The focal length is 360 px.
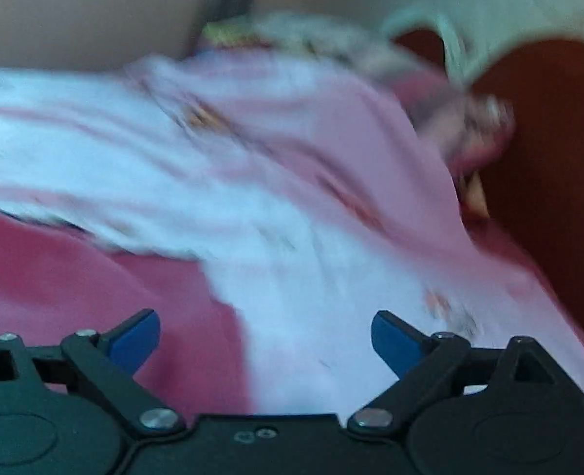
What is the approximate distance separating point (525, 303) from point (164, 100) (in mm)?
830

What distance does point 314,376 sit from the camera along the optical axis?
28.3 centimetres

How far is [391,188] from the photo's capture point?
57.5cm

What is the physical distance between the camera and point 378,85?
61.4cm

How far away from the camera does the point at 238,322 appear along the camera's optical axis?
29.5cm

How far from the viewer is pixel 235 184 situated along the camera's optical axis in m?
0.511

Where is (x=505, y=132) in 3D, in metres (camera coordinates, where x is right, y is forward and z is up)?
(0.540, 0.764, 0.257)

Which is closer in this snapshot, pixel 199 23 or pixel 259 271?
pixel 259 271

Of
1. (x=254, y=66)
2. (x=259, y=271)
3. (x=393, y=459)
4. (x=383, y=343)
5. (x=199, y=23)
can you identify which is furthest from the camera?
(x=199, y=23)

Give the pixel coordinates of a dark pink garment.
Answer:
[81, 288]

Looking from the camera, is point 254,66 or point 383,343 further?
point 254,66

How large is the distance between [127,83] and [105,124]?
0.335 metres

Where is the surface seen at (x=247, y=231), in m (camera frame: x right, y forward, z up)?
(-0.052, 0.423, 0.007)

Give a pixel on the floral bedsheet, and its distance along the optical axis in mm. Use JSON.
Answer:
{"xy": [130, 152], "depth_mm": 486}

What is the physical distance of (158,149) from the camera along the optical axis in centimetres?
52.3

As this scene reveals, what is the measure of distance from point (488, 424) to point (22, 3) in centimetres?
168.9

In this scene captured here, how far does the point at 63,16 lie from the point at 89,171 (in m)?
1.221

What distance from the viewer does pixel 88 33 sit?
1.141m

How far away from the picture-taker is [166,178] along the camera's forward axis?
1.514ft
